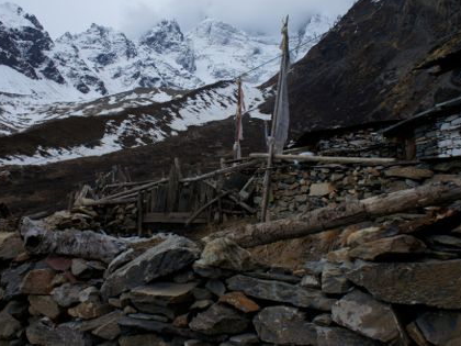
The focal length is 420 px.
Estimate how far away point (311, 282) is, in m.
2.809
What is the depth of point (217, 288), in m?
3.207
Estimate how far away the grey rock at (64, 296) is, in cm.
404.7
